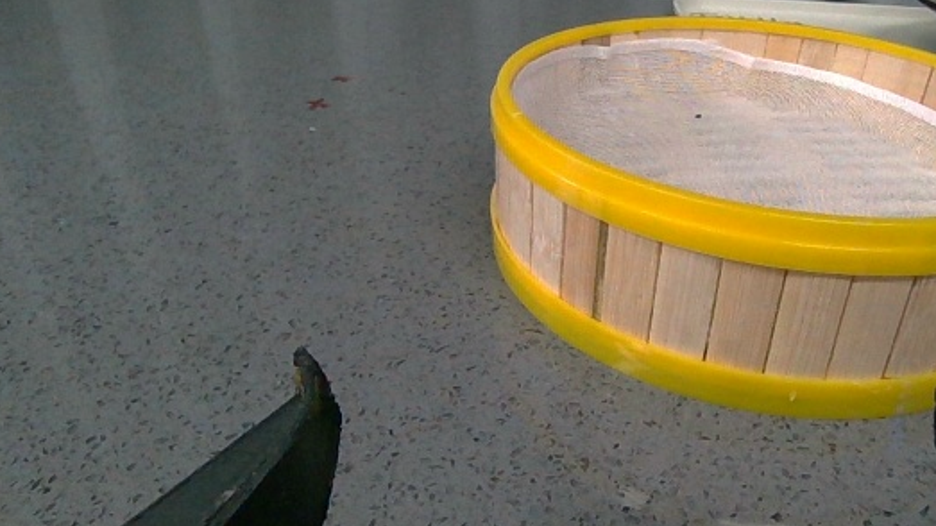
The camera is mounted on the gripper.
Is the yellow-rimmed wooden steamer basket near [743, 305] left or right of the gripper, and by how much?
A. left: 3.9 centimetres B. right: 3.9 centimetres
B.
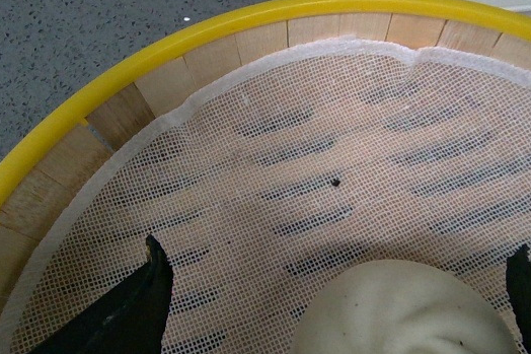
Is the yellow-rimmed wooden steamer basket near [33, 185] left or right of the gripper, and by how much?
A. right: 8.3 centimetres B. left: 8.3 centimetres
B.
